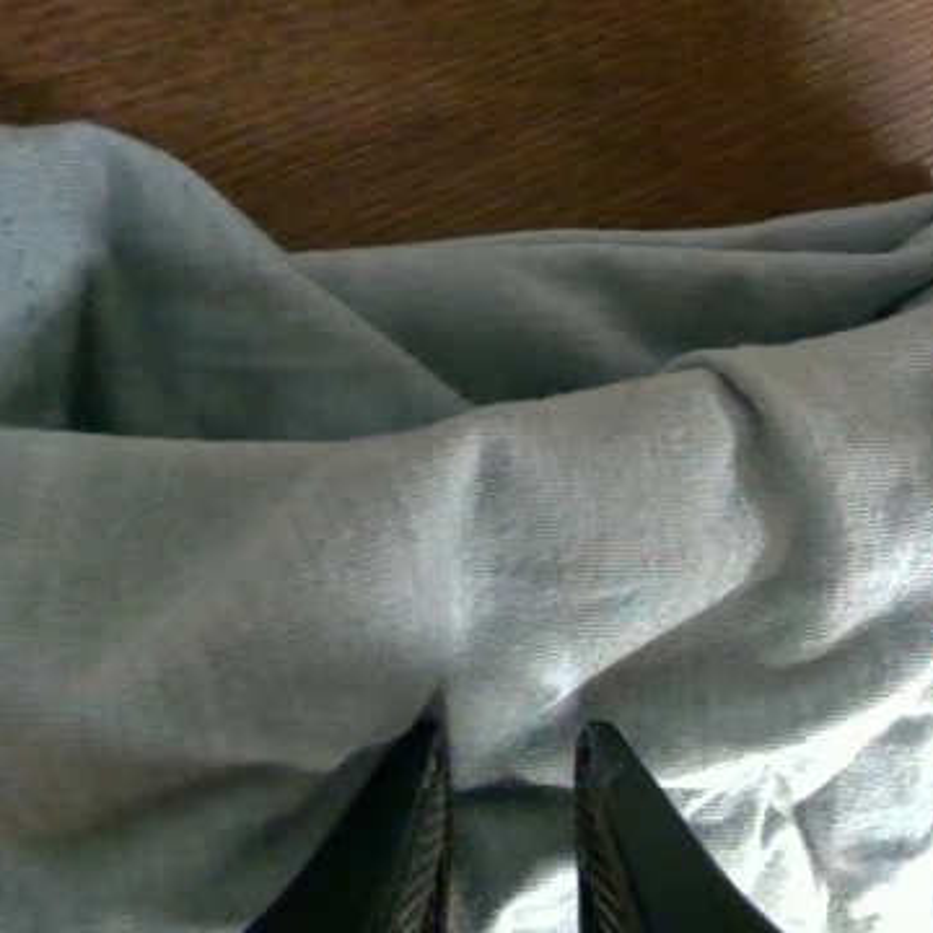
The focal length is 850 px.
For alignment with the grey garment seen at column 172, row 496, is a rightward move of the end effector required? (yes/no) No.
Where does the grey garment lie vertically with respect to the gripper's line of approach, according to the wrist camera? Up by 3.4 centimeters.
